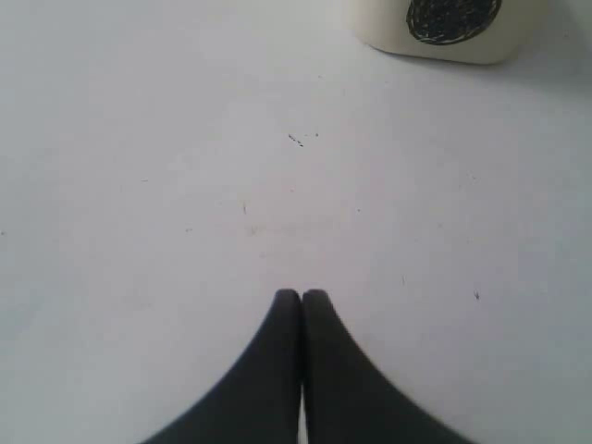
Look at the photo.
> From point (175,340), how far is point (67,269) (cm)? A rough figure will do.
7 centimetres.
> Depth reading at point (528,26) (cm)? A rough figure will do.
37 centimetres.
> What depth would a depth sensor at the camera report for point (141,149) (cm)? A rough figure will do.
29 centimetres.
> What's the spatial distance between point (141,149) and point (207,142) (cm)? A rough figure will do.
4 centimetres.
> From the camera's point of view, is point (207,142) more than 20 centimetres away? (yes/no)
Yes.
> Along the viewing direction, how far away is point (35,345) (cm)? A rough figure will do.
21 centimetres.
